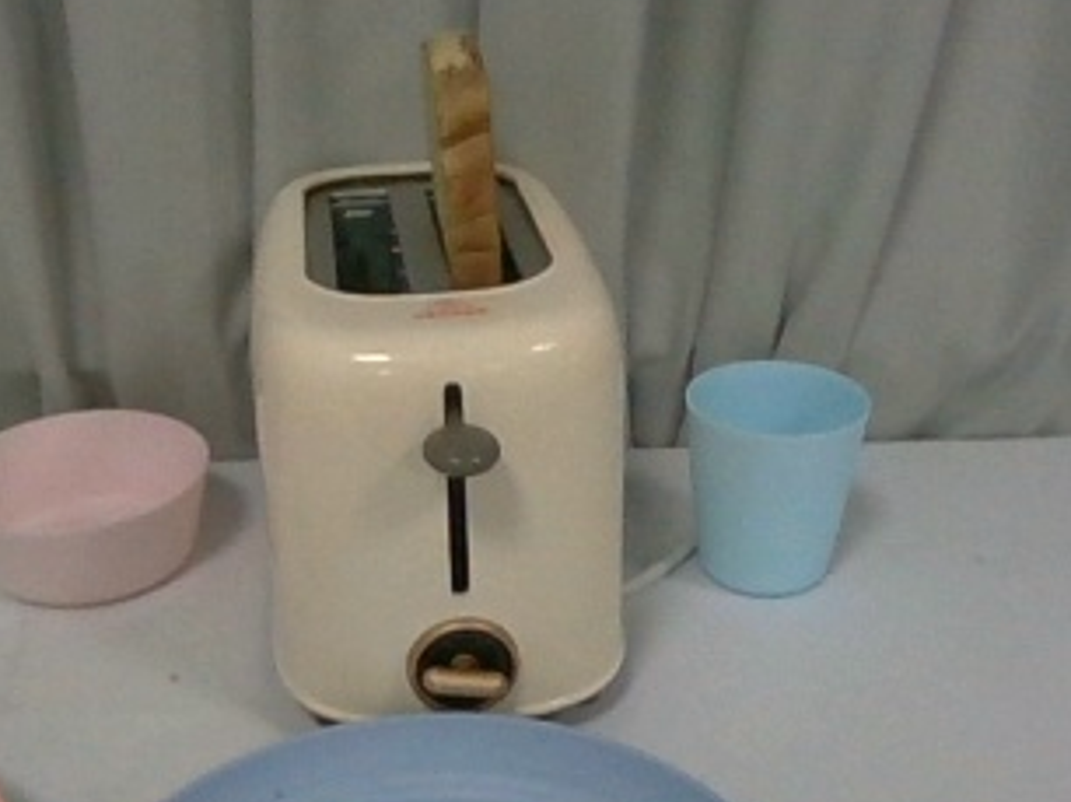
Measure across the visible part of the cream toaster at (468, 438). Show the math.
Physical size ≈ 12.7 cm
Opposite edges: (259, 446), (623, 433)
Apparent size = √((623 − 259)² + (446 − 433)²) = 364 px
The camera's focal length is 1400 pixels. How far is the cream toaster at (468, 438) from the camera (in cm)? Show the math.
Distance from the camera = focal length × physical size ÷ apparent size = 1400 × 12.7 ÷ 364 = 48.8 cm
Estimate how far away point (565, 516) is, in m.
0.484
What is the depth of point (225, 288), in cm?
65.6
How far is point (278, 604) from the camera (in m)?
0.518
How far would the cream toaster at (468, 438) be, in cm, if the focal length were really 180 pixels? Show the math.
Distance from the camera = focal length × physical size ÷ apparent size = 180 × 12.7 ÷ 364 = 6.3 cm
